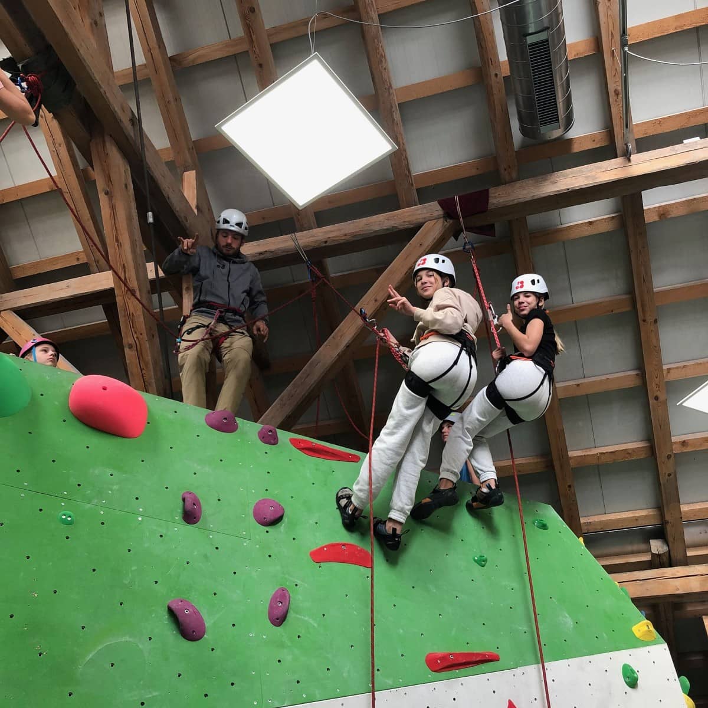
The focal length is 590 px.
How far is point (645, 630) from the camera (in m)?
2.461
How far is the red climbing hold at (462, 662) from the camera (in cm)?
210.2
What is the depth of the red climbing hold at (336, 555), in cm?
222.1
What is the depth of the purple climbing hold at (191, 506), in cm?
196.4
